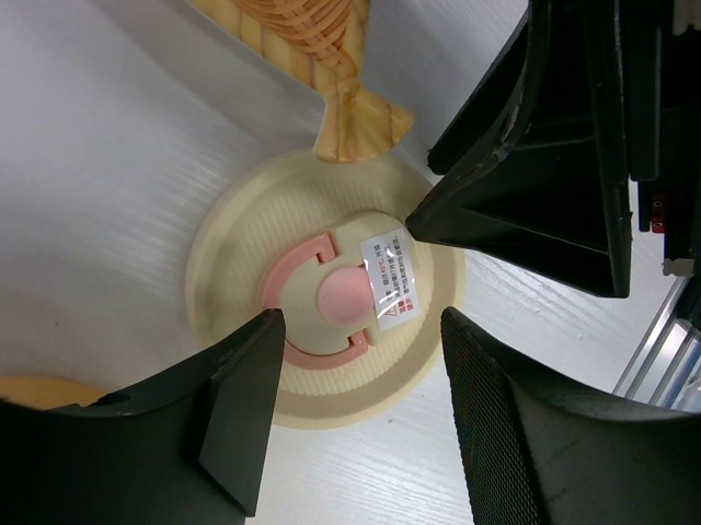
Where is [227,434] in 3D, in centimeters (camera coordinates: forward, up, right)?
(9.1, -3.7, -2.7)

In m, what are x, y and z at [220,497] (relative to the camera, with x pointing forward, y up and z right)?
(0.087, -0.048, -0.028)

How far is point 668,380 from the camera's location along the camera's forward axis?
31.1 cm

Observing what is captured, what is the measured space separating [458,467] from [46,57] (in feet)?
0.86

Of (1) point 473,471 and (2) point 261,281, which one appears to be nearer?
(1) point 473,471

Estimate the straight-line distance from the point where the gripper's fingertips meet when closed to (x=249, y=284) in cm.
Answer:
4.1

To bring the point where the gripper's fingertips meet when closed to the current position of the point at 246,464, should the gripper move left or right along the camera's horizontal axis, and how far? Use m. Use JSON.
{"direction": "left", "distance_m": 0.028}

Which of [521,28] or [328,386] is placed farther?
[328,386]

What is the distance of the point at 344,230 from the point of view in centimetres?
16.3

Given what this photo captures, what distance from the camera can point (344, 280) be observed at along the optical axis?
0.548ft

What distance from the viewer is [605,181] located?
0.09m

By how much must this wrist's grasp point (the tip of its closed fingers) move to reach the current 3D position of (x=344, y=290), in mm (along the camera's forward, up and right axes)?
(19, 8, -5)

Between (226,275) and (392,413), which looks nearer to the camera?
(226,275)

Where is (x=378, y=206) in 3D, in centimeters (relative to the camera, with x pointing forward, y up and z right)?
(17.1, 2.3, 0.9)

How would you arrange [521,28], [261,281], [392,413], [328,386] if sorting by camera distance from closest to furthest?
[521,28]
[261,281]
[328,386]
[392,413]

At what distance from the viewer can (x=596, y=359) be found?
273 millimetres

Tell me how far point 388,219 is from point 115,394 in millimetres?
116

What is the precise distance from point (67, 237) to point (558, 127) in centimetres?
15.0

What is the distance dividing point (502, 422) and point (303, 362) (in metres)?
0.10

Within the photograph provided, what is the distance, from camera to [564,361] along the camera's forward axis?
10.25 inches

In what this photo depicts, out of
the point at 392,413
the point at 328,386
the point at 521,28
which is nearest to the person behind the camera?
the point at 521,28

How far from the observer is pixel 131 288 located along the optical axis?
0.15 meters

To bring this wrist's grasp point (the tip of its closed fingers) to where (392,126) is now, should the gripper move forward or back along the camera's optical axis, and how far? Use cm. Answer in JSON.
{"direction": "back", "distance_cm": 2.8}

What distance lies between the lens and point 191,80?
14.6cm

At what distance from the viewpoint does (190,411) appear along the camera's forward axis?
7.2 centimetres

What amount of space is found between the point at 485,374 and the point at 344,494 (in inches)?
6.18

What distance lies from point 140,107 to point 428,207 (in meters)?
0.10
